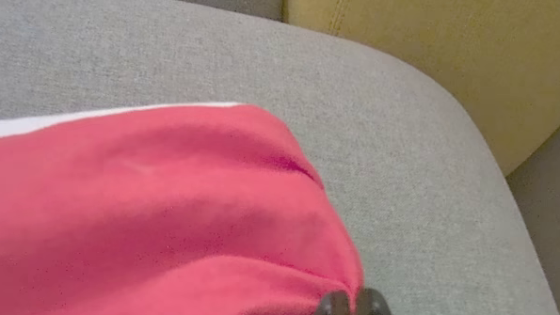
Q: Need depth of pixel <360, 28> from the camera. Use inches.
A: 15.2 inches
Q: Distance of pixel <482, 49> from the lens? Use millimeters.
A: 384 millimeters
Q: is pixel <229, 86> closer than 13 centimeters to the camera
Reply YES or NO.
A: NO
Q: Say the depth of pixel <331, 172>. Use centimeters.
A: 23.3 centimeters
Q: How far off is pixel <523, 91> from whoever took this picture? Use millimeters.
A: 421 millimeters
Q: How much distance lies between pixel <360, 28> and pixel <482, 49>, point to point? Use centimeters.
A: 10.0 centimeters
